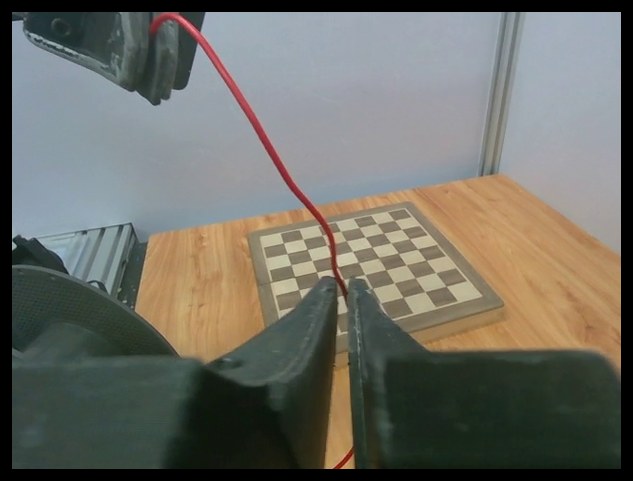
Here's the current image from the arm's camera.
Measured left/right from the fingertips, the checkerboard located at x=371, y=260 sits 2.1 cm right.
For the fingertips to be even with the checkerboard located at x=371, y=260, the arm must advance 27.2 cm.
